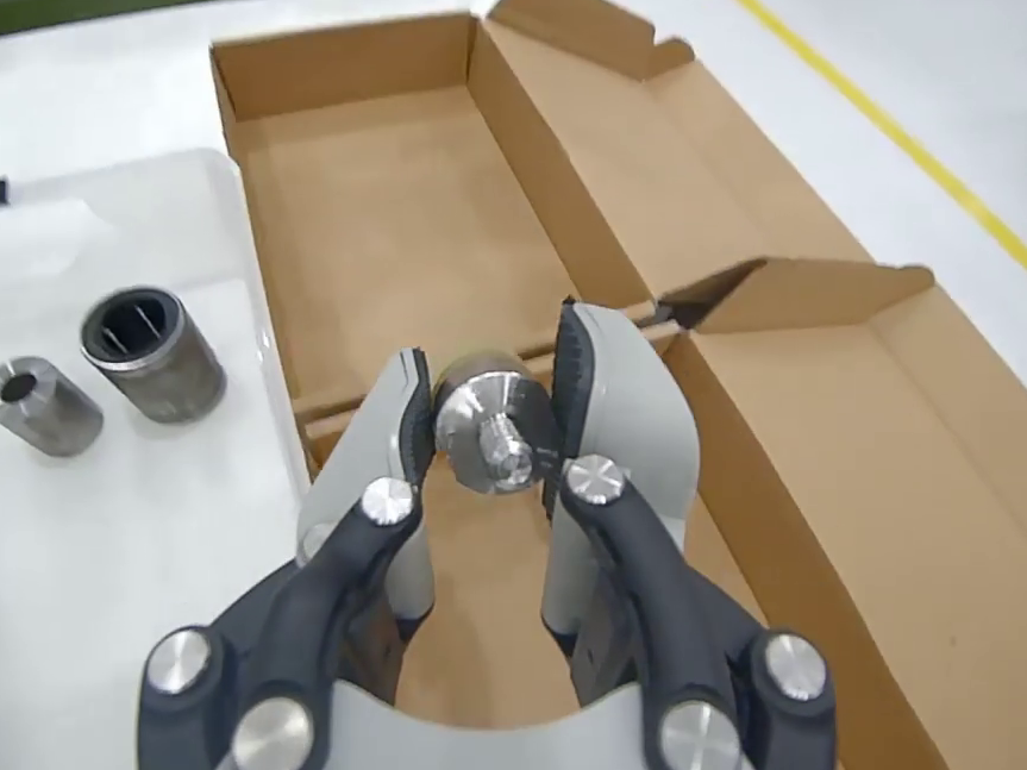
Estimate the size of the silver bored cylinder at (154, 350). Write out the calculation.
Real size ≈ 8.2 cm
Edges: (104, 300), (212, 408)
Size in the image = √((212 − 104)² + (408 − 300)²) = 153 px
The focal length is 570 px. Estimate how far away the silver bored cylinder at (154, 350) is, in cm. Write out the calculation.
Distance = focal length × real size ÷ size in the image = 570 × 8.2 ÷ 153 = 30.5 cm
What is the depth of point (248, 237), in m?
0.294
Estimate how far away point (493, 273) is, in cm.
41.3
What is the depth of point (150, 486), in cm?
31.8
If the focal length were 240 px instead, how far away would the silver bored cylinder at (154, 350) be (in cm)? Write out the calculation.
Distance = focal length × real size ÷ size in the image = 240 × 8.2 ÷ 153 = 12.9 cm
